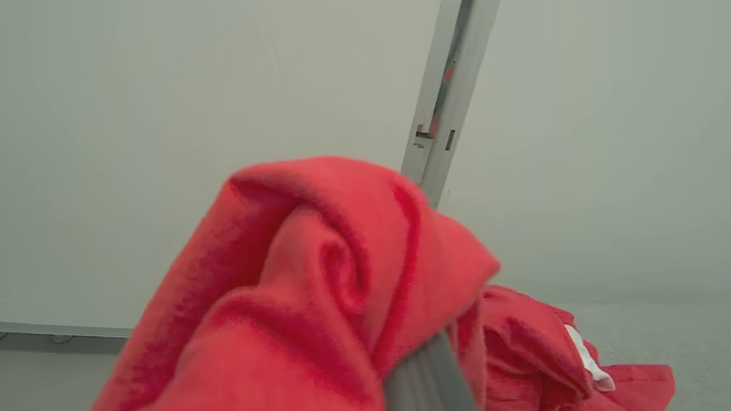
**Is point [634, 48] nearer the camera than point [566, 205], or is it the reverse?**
The nearer one is point [634, 48].

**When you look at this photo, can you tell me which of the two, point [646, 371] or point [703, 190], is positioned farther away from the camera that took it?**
Point [703, 190] is the farther one.

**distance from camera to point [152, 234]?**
Around 24.9 in.

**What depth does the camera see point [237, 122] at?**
About 23.2 in from the camera.

